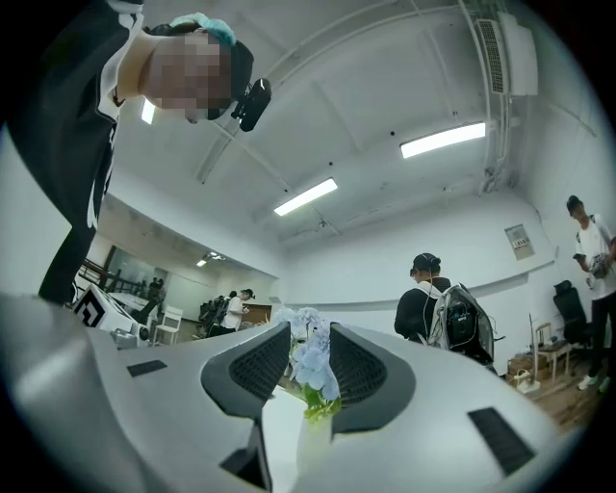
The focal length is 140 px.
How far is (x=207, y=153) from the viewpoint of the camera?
201.6 centimetres

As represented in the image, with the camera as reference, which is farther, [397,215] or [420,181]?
[397,215]

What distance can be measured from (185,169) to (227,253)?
6.810 ft

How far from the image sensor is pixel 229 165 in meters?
2.259

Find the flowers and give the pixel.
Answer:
(310,362)

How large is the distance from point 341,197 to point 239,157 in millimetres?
2073

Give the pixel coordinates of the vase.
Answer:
(314, 445)

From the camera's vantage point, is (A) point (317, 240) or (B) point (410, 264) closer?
(B) point (410, 264)

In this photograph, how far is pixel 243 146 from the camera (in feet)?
5.608

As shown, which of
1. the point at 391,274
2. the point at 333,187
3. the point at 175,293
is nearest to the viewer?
the point at 333,187

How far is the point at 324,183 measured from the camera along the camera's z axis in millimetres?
1924

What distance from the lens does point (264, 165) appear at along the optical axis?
2.086 m

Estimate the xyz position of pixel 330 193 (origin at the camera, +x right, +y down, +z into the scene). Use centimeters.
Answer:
(43.9, -113.5, 269.7)

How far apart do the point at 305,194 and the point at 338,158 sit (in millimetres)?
852

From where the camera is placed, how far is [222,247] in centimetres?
282.8

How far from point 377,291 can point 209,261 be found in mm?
6150

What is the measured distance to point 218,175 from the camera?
2.456m

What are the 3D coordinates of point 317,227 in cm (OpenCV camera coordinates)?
(21.3, -55.3, 338.7)

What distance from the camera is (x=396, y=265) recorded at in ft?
7.765
